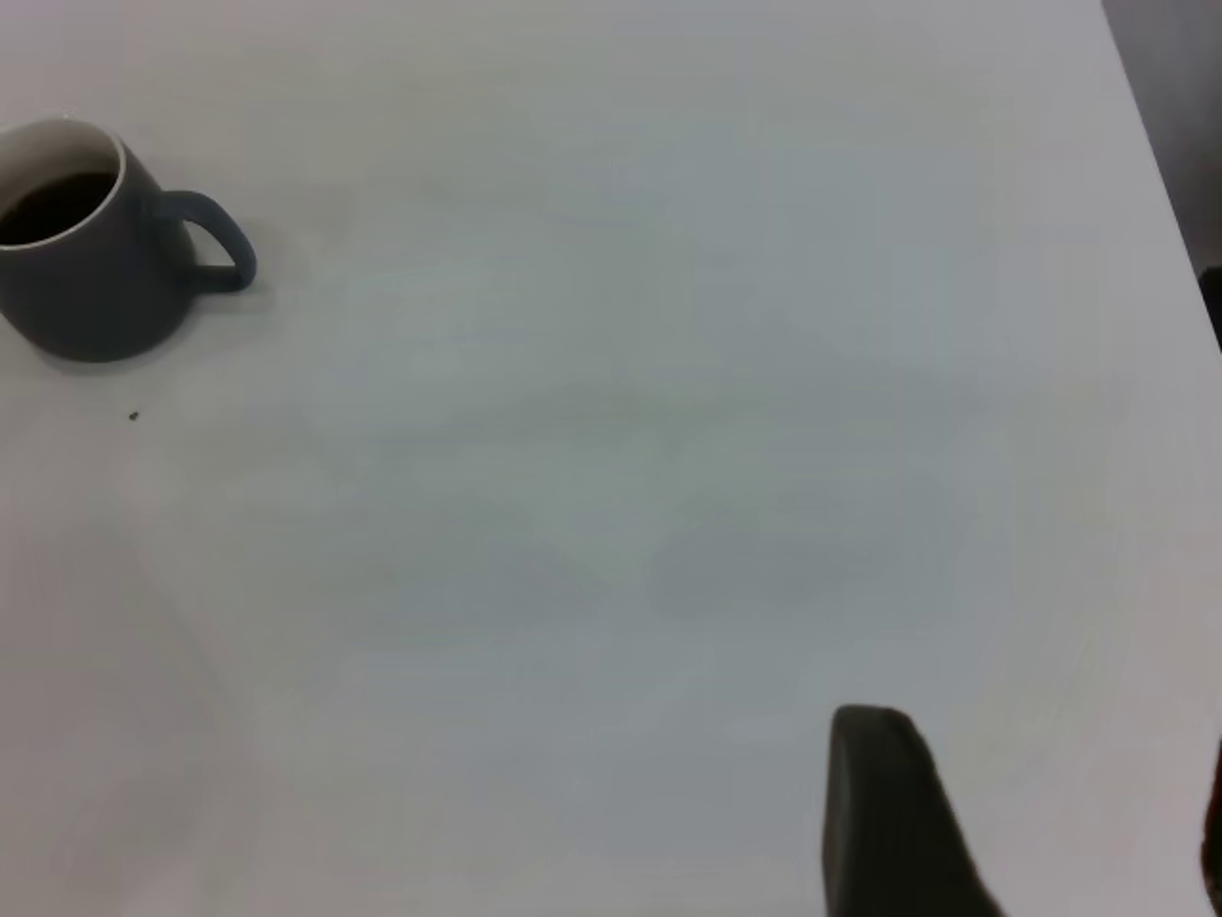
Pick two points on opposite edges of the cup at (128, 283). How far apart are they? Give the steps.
Actual span ~ 10.3 cm
Edges: (128, 148), (128, 358)
Apparent span = 358 - 148 = 210 px
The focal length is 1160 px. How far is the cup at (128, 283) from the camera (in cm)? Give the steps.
Distance from the camera = focal length * actual span / apparent span = 1160 * 10.3 / 210 = 56.9 cm
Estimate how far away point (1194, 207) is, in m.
1.248
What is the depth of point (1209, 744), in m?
0.467
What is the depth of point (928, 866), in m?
0.090
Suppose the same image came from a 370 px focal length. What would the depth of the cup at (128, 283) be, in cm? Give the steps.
Distance from the camera = focal length * actual span / apparent span = 370 * 10.3 / 210 = 18.1 cm
